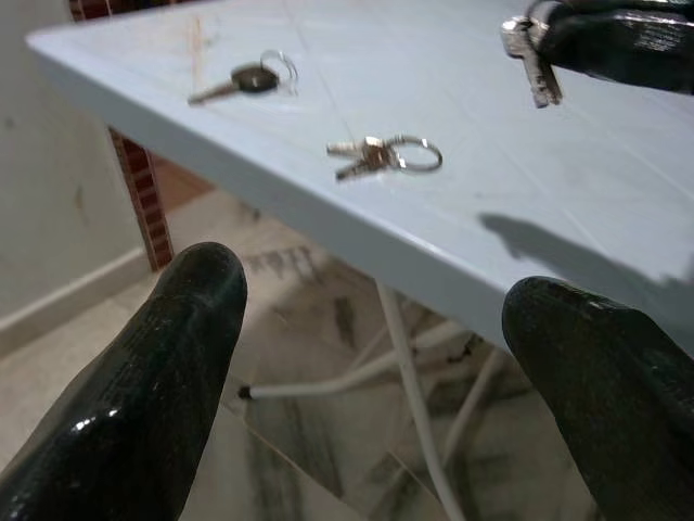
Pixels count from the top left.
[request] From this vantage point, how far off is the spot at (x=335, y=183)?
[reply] roughly 279 millimetres
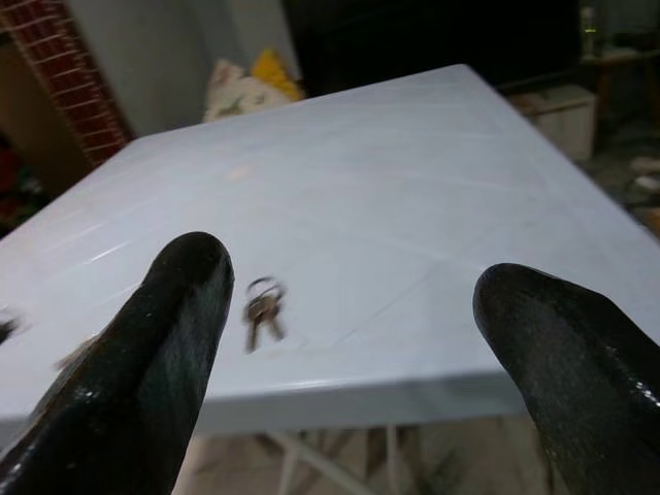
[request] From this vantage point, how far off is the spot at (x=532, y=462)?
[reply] roughly 838 millimetres
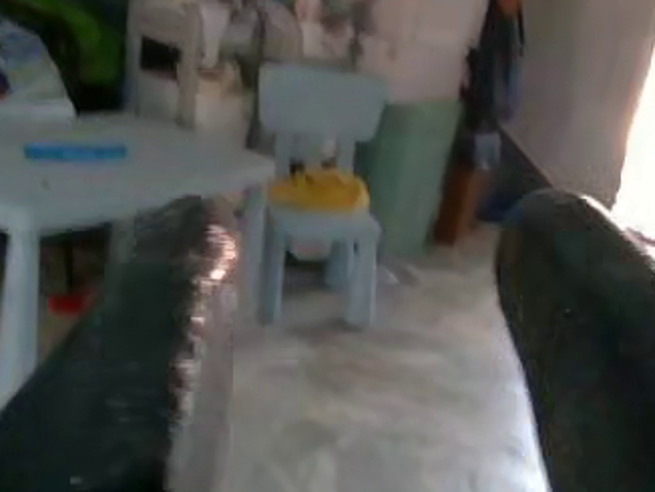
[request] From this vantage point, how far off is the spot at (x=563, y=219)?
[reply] roughly 93 millimetres
